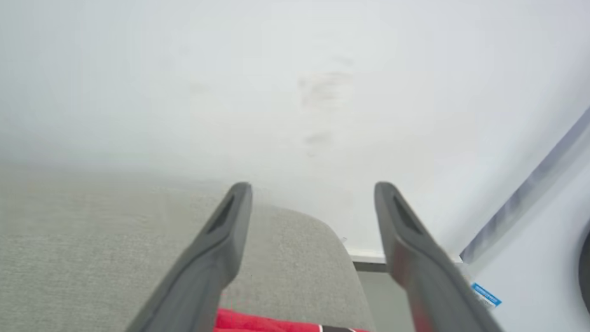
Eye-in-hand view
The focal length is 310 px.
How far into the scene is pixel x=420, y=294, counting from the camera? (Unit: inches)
Roughly 2.8 in.

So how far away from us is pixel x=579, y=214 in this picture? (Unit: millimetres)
It's roughly 589 mm from the lens.

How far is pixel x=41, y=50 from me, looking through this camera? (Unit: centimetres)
I'd estimate 42.7 cm.

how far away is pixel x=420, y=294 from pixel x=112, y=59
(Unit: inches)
~19.8 in

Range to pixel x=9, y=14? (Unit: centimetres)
About 40.0 cm.

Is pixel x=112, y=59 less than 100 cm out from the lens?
yes

